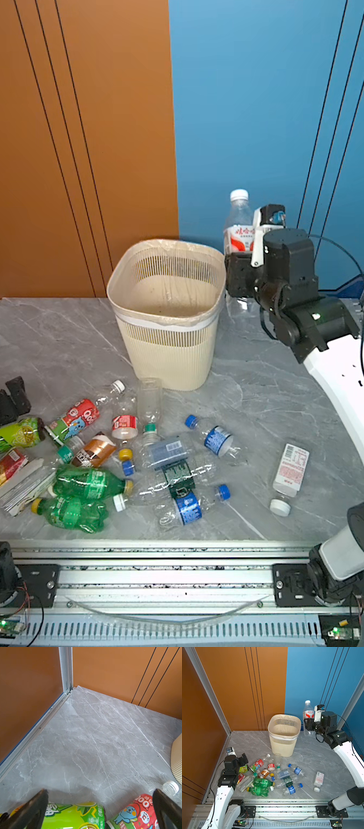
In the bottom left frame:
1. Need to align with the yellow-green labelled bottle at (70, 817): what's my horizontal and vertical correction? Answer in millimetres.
Left 53 millimeters / down 126 millimeters
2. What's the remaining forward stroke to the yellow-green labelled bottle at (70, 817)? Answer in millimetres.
50 millimeters
